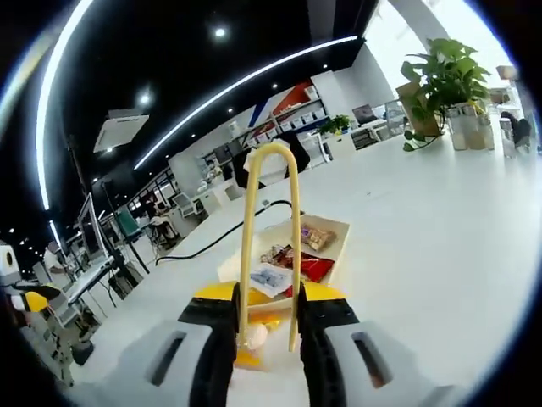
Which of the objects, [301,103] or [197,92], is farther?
[301,103]

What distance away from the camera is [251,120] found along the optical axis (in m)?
4.887

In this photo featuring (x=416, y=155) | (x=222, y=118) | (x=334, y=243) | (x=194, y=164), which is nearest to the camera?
(x=334, y=243)

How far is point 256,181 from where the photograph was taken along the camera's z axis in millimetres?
88

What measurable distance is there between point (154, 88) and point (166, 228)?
10.442 ft

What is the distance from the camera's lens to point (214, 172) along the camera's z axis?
450.6cm

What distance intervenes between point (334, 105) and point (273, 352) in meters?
4.914

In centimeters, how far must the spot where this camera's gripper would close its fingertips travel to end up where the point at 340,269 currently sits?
11.4

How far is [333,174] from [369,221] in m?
0.393

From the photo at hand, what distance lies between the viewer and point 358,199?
0.350m

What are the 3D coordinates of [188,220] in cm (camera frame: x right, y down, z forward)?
(-179.2, 41.6, 370.4)

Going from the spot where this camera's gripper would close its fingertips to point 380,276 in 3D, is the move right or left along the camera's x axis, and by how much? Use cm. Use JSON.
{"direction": "right", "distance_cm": 11.3}

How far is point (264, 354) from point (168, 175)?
5.879 meters

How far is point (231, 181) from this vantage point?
3.953 m

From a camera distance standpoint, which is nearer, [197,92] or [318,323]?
[318,323]

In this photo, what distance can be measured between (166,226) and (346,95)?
18.769 ft

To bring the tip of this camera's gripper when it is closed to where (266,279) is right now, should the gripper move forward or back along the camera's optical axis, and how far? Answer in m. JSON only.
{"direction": "forward", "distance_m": 0.088}

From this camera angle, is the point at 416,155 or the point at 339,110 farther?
the point at 339,110

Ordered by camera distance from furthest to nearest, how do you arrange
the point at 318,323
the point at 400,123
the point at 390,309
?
the point at 400,123
the point at 390,309
the point at 318,323

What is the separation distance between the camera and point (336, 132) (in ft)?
8.216

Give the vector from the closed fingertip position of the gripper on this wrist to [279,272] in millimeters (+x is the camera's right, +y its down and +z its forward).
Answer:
(3, 38, 96)

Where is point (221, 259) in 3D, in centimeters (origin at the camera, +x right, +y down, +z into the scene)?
(-10.7, 12.9, 38.3)

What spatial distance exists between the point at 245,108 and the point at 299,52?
8.968ft

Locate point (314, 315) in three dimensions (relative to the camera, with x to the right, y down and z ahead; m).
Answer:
(0.021, 0.051, 0.067)

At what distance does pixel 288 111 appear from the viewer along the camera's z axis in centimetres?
437.7

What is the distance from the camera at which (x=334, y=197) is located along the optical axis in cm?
43.0

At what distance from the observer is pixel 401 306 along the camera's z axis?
0.109m
